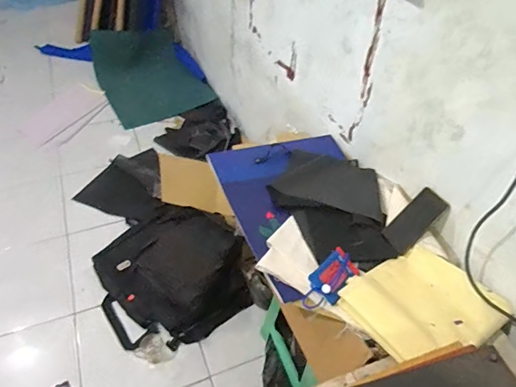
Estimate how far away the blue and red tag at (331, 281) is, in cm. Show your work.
Edges: (350, 258), (304, 307)
Real size ≈ 14.4 cm
Size in pixels = √((350 - 304)² + (307 - 258)²) = 67 px
Focal length ≈ 410 px
Distance from the camera = focal length · real size / size in pixels = 410 · 14.4 / 67 = 88.1 cm
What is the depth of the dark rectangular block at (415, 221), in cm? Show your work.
Edges: (391, 245), (439, 196)
Real size ≈ 16.7 cm
Size in pixels = √((439 - 391)² + (245 - 196)²) = 69 px
Distance from the camera = focal length · real size / size in pixels = 410 · 16.7 / 69 = 99.2 cm
